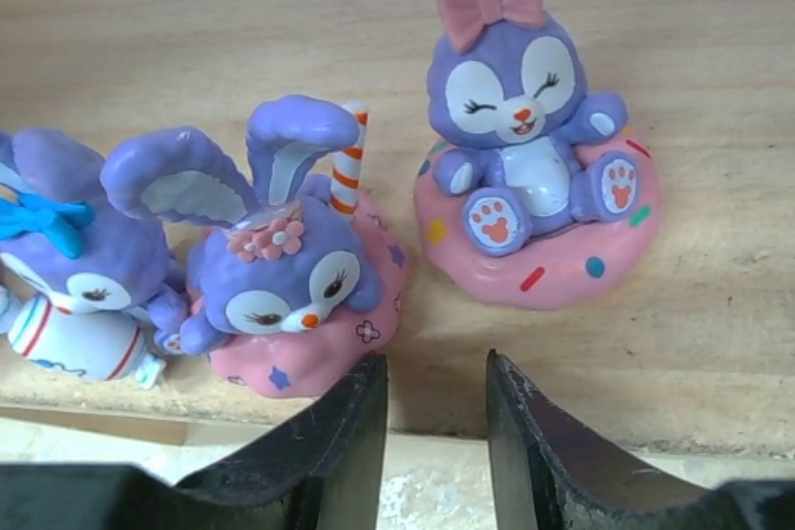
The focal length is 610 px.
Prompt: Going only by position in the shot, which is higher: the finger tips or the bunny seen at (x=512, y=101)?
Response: the bunny seen at (x=512, y=101)

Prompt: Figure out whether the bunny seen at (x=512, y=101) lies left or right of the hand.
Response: right

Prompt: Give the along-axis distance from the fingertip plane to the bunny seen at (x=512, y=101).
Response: about 3.3cm

